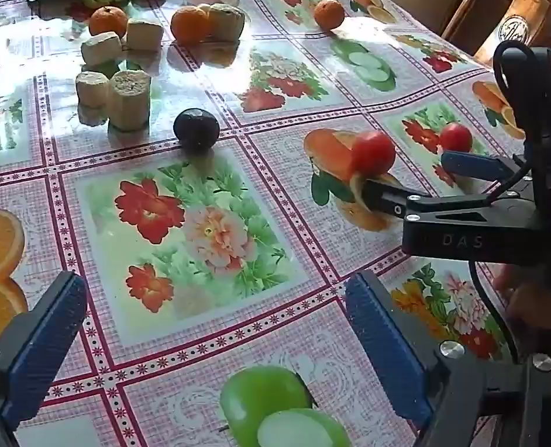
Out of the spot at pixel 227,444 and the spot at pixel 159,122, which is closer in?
I'd say the spot at pixel 227,444.
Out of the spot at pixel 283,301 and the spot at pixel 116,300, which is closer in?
I'd say the spot at pixel 116,300.
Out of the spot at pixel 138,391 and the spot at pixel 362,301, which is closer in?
I'd say the spot at pixel 362,301.
